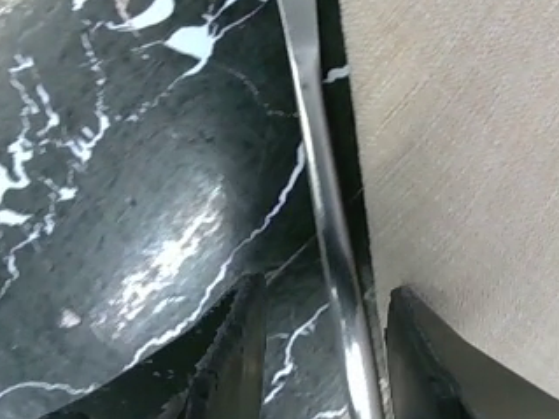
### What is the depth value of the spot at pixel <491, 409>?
Its depth is about 7.8 centimeters.

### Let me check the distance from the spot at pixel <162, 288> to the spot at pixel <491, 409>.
They're about 10.3 centimeters apart.

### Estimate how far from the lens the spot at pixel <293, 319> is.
Roughly 16.7 centimeters from the viewpoint.

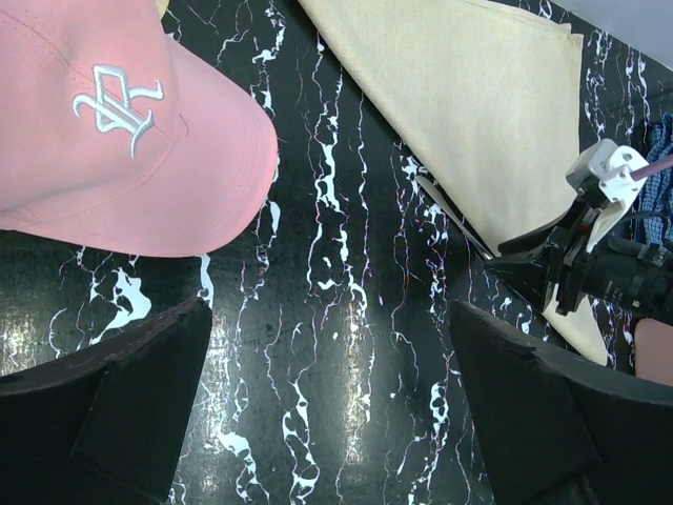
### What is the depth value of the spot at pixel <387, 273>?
Its depth is about 40.9 centimeters.

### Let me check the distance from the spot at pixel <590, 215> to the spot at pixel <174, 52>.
They're about 33.7 centimeters apart.

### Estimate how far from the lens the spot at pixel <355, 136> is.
Roughly 39.7 centimeters from the viewpoint.

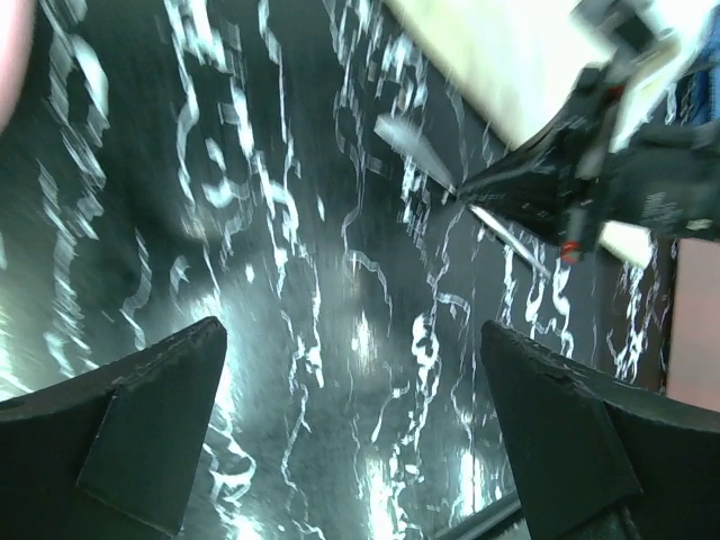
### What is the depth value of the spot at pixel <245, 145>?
Its depth is about 24.3 centimeters.

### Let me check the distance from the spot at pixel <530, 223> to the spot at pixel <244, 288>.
They're about 19.1 centimeters apart.

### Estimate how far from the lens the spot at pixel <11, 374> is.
Roughly 20.2 centimeters from the viewpoint.

